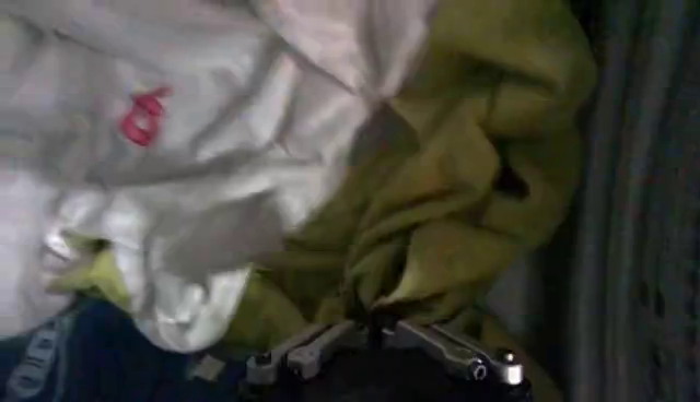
camera to the spot at (609, 158) distance pls
(A) 20.2 cm
(B) 33.4 cm
(C) 55.2 cm
(D) 91.2 cm
A
